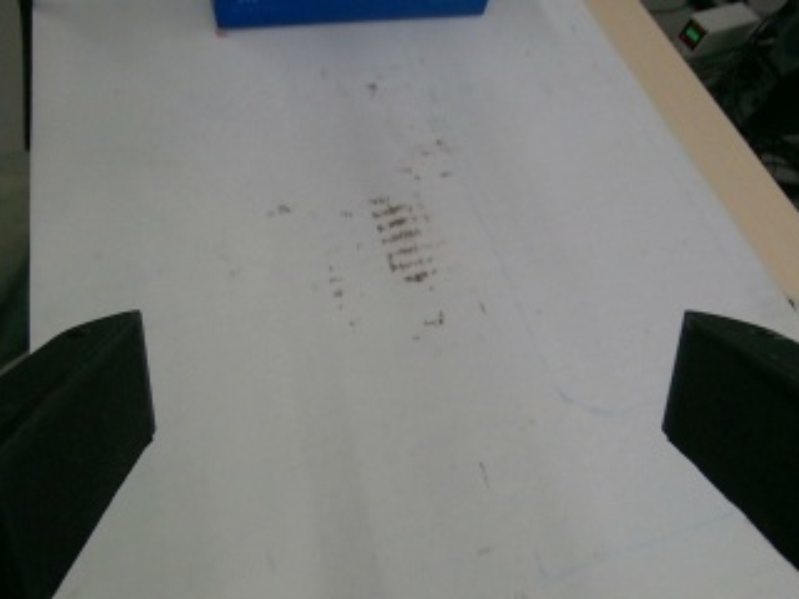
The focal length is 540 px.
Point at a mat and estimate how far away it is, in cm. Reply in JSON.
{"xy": [205, 250], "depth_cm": 35.5}
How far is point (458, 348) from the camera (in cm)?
34.3
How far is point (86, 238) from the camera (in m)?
0.349
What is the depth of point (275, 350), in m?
0.329
